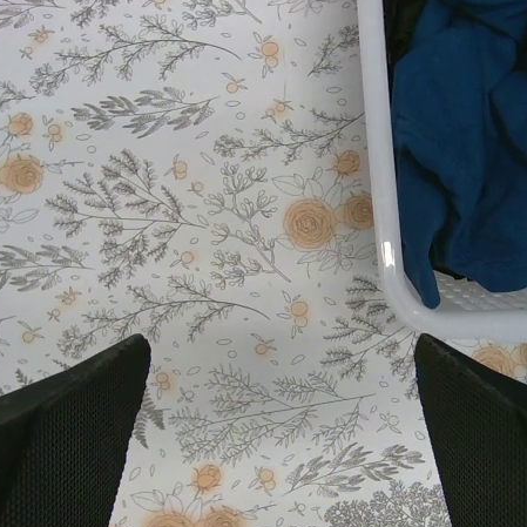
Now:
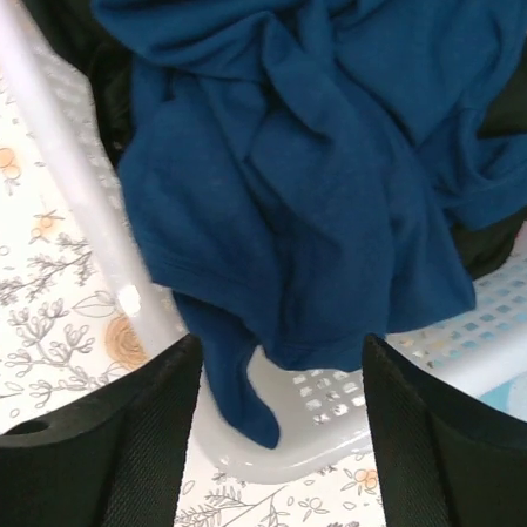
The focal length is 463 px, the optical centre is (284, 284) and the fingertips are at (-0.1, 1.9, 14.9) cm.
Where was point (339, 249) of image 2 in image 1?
out of view
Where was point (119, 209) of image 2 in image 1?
[387, 94]
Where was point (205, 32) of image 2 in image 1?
out of view
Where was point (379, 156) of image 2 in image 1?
out of view
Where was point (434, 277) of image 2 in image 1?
out of view
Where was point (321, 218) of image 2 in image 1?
out of view
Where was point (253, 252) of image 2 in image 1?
[473, 159]
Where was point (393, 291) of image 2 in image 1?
out of view
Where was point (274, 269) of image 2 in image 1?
[481, 179]
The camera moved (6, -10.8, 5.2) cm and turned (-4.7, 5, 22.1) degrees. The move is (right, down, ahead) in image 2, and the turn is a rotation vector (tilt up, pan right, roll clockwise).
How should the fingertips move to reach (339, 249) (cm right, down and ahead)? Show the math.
In image 1: out of view, so can't triangulate
Depth by eye ≈ 20.4 cm
Right of the camera = (x - centre x) * depth / focal length = (339 - 284) * 20.4 / 463 = 2.4 cm
Down from the camera = (y - centre y) * depth / focal length = (249 - 284) * 20.4 / 463 = -1.5 cm
Offset = (right, down, depth) - fingertips = (2.4, -1.5, 20.4) - (-0.1, 1.9, 14.9) = (2.5, -3.4, 5.5) cm
Would the fingertips close on that exact spot? no
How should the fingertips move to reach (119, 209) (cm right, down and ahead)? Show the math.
In image 1: (387, 94)
Lens distortion: small
Without the rotation = (387, 94) rotated by (4.7, -5, -22.1) degrees = (261, 32)
Parallax in y = 32 - 209 = -177 px
Pixels from centre = 32 - 284 = -252 px
Depth = (focal length * move down - pixels from centre * move ahead) / parallax = (463 * (-10.8) - (-252) * 5.2) / (-177) = (-5000.4 - (-1310.4)) / (-177) = -3690 / (-177) = 20.8 cm
Right of the camera = (x - centre x) * depth / focal length = (119 - 284) * 20.8 / 463 = -7.4 cm
Down from the camera = (y - centre y) * depth / focal length = (209 - 284) * 20.8 / 463 = -3.4 cm
Offset = (right, down, depth) - fingertips = (-7.4, -3.4, 20.8) - (-0.1, 1.9, 14.9) = (-7.3, -5.3, 5.9) cm
Would the fingertips close on that exact spot? no
